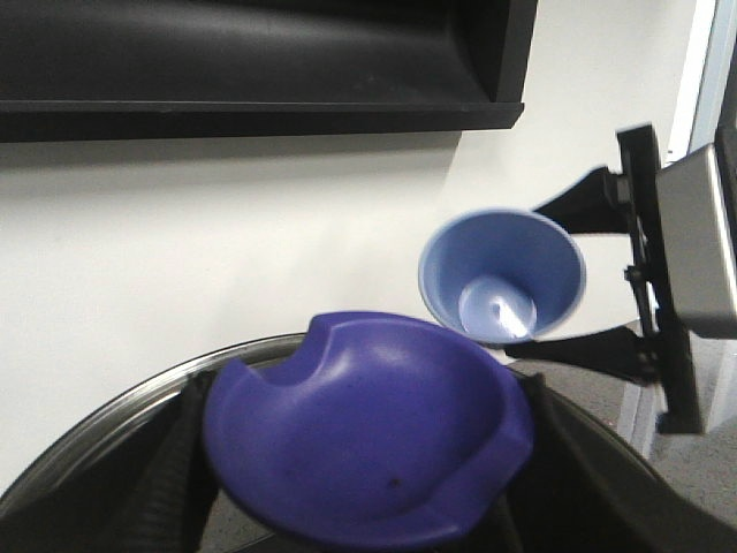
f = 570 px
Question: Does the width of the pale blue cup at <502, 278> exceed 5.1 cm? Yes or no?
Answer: Yes.

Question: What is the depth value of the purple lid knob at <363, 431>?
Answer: 10.1 cm.

